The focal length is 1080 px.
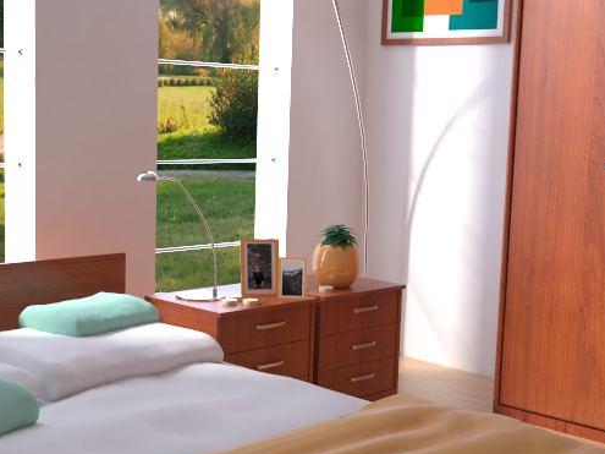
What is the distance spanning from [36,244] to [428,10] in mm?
1900

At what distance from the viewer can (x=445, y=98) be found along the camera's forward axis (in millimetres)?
4466

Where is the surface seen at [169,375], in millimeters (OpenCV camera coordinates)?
(-370, 411, 3005)

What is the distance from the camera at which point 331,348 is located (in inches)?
147

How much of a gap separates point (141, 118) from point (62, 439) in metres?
1.76

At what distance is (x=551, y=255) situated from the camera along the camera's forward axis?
363 cm

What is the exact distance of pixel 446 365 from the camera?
4.54 meters

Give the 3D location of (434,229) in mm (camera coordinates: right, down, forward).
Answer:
(554, 11, 4544)

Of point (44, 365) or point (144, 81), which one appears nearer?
point (44, 365)

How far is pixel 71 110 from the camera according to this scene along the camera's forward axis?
3694 millimetres

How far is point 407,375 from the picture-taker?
14.3 ft

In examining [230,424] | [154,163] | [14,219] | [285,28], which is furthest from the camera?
[285,28]

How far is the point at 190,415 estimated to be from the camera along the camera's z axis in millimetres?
2605

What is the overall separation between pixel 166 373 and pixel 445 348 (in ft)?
5.96

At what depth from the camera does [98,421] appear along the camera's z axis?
2504 mm

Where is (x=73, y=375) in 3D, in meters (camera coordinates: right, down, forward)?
(-0.59, 0.38, 2.78)

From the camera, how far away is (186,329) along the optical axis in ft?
10.5

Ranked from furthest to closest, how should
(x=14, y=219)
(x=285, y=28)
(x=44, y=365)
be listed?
1. (x=285, y=28)
2. (x=14, y=219)
3. (x=44, y=365)

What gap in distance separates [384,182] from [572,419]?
4.89ft

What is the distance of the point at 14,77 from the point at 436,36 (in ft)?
5.72

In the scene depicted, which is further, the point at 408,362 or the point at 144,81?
the point at 408,362

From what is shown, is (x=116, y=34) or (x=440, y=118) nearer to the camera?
(x=116, y=34)

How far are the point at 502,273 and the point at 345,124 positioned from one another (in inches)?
48.2
